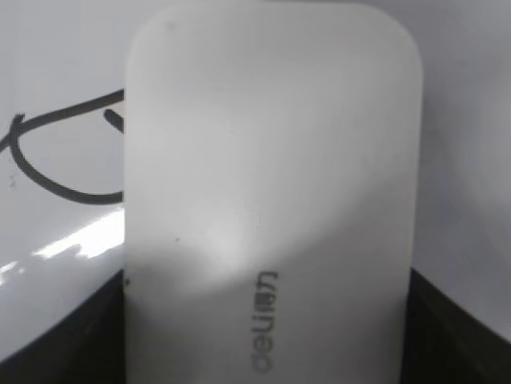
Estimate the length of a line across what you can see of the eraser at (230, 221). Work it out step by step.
Physical size ~ 6.1 cm
Opposite edges: (126, 221), (414, 223)
Apparent size = sqrt((414 - 126)**2 + (223 - 221)**2) = 288 px
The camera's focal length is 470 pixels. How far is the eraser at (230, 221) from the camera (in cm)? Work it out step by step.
Depth = focal length * physical size / apparent size = 470 * 6.1 / 288 = 10.0 cm
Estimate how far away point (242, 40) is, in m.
0.10
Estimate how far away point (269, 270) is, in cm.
9.9
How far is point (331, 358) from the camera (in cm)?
10.1
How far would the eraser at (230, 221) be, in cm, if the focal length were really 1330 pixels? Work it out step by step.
Depth = focal length * physical size / apparent size = 1330 * 6.1 / 288 = 28.2 cm
